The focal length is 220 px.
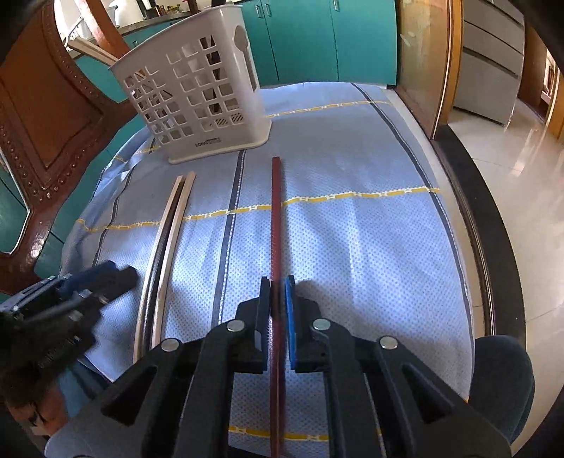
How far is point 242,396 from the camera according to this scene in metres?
0.094

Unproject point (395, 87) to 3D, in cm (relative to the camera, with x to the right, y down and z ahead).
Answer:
(85.2, -103.0, 115.7)

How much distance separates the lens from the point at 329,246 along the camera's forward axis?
0.446ft

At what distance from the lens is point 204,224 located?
0.564 ft

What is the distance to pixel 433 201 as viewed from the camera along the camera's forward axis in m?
0.133

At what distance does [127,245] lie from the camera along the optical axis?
0.178 m

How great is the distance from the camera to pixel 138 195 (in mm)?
216

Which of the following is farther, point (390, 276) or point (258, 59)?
point (258, 59)

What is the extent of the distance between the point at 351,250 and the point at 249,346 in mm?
88

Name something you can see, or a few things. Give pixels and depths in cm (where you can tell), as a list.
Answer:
- brown wooden chair [46, 134]
- blue cloth [353, 229]: 13.9 cm
- dark red chopstick [276, 218]: 15.7 cm
- tiled floor [522, 183]

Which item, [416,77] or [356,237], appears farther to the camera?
[416,77]

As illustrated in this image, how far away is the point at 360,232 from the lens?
0.444 feet

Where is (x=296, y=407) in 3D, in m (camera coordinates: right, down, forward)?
(0.010, 0.095, 0.086)

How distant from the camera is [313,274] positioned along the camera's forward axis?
0.128 meters

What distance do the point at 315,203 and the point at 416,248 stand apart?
80 millimetres

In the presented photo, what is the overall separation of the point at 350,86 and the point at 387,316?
31.2cm

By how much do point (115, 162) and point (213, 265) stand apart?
0.271 meters

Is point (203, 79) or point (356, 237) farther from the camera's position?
point (203, 79)
